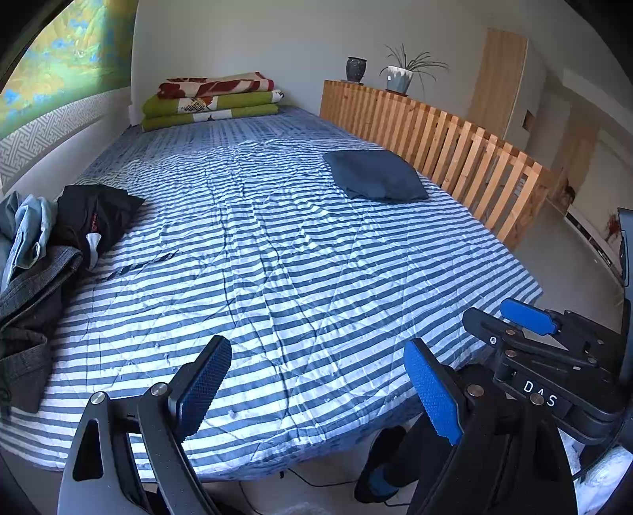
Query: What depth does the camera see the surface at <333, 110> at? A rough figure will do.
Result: around 126 cm
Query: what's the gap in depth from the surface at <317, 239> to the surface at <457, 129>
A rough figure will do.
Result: around 16 cm
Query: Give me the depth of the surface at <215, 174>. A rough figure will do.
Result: around 62 cm
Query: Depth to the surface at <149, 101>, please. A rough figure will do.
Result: around 95 cm
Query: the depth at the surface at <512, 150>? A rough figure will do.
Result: around 49 cm
